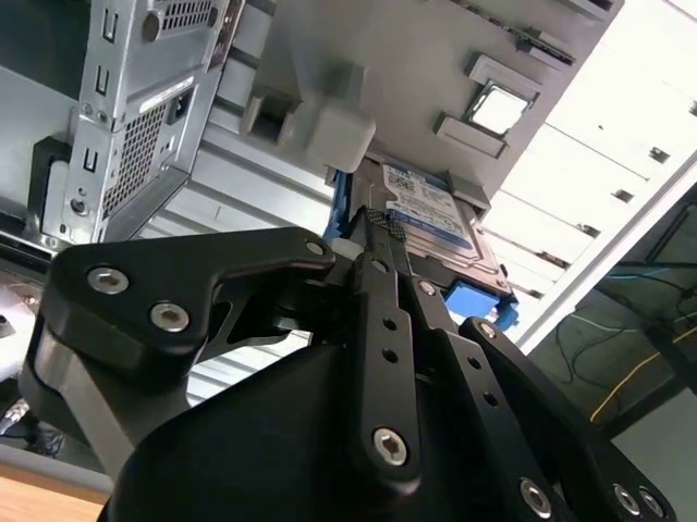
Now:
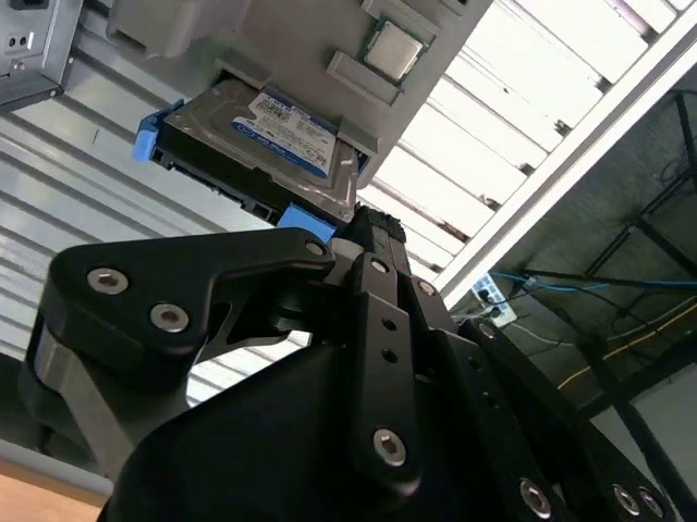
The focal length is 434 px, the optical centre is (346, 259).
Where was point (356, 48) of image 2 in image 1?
[462, 111]
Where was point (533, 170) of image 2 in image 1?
[630, 196]
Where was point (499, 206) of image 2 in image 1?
[597, 232]
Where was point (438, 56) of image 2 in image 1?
[539, 109]
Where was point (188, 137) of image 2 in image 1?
hidden
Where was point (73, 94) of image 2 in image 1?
[198, 178]
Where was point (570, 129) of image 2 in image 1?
[666, 156]
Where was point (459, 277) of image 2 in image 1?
[559, 301]
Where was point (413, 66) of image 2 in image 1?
[517, 122]
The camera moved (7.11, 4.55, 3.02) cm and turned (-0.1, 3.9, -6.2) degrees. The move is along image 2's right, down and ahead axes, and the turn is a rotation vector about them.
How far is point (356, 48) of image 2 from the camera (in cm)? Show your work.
Match in image 1: (462, 111)
Lens distortion: small
With the camera's turn undone = (462, 111) rotated by (0.1, -3.9, 6.2) degrees = (446, 124)
Parallax in x = 446 − 356 = 90 px
Pixels from centre = 446 − 346 = 100 px
Depth = (focal length × move right − pixels from centre × move ahead) / parallax = (434 × 7.11 − 100 × 3.02) / 90 = (3085.74 − 302) / 90 = 2783.74 / 90 = 30.9 cm
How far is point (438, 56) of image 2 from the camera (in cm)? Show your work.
Match in image 1: (539, 109)
Lens distortion: small
With the camera's turn undone = (539, 109) rotated by (0.1, -3.9, 6.2) degrees = (519, 132)
Parallax in x = 519 − 438 = 81 px
Pixels from centre = 519 − 346 = 173 px
Depth = (focal length × move right − pixels from centre × move ahead) / parallax = (434 × 7.11 − 173 × 3.02) / 81 = (3085.74 − 522.46) / 81 = 2563.28 / 81 = 31.6 cm
